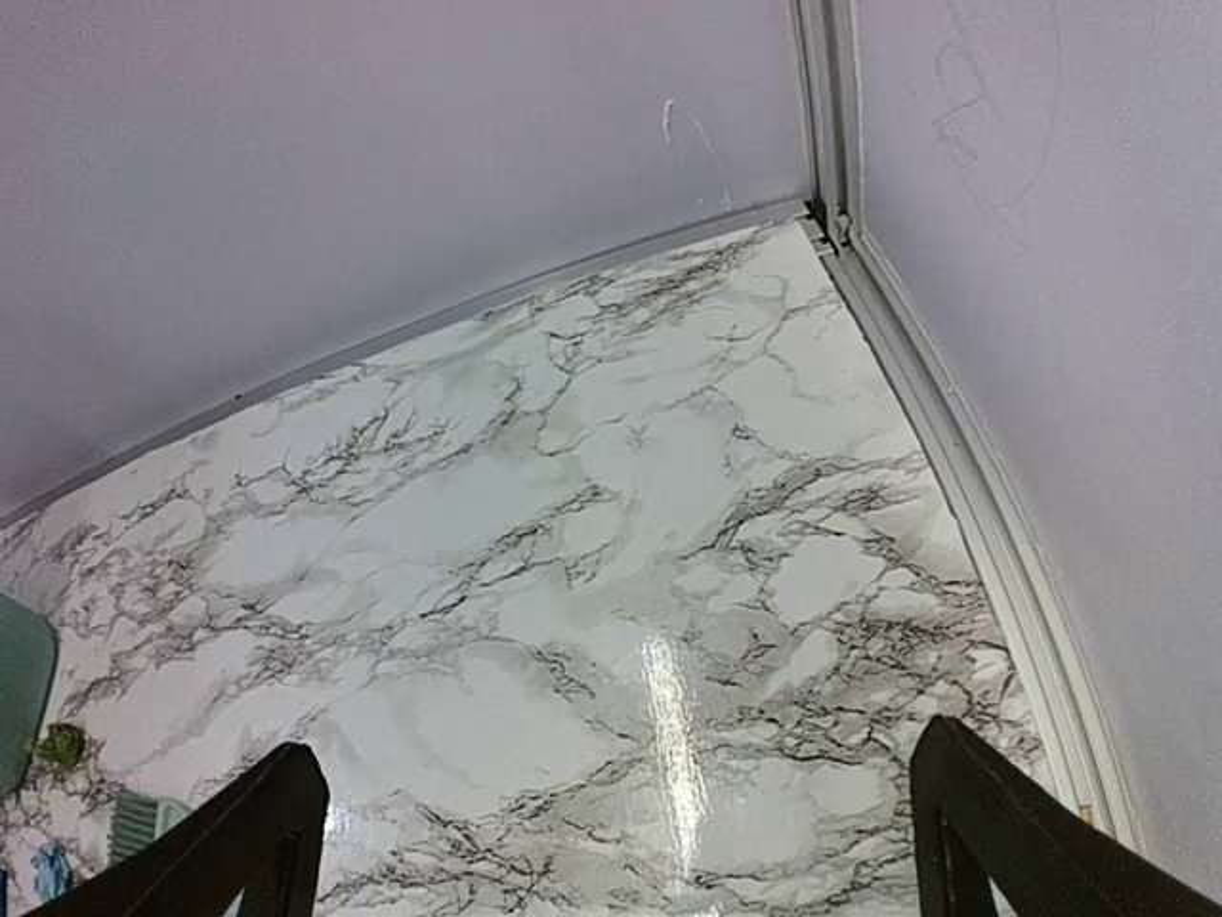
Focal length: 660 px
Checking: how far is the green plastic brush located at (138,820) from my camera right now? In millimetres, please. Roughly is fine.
approximately 330 millimeters

